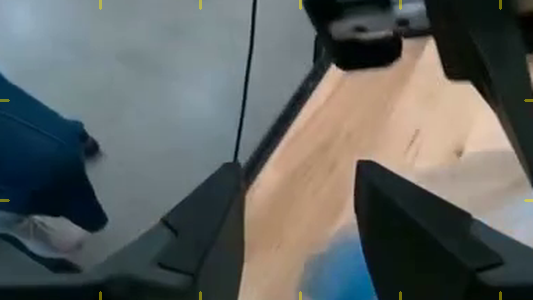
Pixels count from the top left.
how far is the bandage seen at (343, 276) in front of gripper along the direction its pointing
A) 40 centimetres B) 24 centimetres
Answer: B)
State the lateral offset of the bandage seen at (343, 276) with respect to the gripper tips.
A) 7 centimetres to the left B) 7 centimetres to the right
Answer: B)
